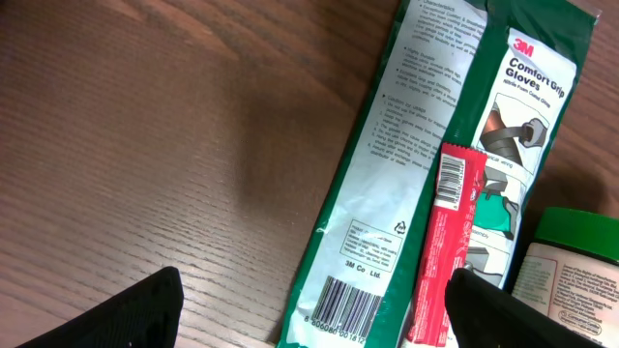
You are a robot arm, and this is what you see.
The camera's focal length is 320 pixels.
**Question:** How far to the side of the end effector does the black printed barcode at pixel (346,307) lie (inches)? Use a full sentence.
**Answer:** Seen from the wrist camera, the black printed barcode at pixel (346,307) is offset from the fingertips by 0.9 in right.

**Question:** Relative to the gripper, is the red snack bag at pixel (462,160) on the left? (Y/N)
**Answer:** N.

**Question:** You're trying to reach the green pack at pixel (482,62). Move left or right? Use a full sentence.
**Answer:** To center on the green pack at pixel (482,62), the arm must translate right.

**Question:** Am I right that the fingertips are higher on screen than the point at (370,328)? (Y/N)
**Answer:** Y.

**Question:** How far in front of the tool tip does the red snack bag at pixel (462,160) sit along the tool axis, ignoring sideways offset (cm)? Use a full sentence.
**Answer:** The gripper's remaining advance to be level with the red snack bag at pixel (462,160) is 11.0 cm.

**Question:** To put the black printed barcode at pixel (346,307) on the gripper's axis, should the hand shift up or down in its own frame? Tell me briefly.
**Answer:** Move down.

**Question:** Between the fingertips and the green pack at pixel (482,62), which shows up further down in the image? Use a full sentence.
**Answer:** The fingertips are further down in the image.

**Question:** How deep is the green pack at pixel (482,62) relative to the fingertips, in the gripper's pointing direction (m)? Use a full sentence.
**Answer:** Along the gripper's pointing direction, the green pack at pixel (482,62) lies ahead of the fingertips by 0.141 m.

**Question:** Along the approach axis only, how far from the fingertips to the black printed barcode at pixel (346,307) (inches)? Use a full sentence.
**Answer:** The approach depth from the fingertips to the black printed barcode at pixel (346,307) is about 2.6 in.

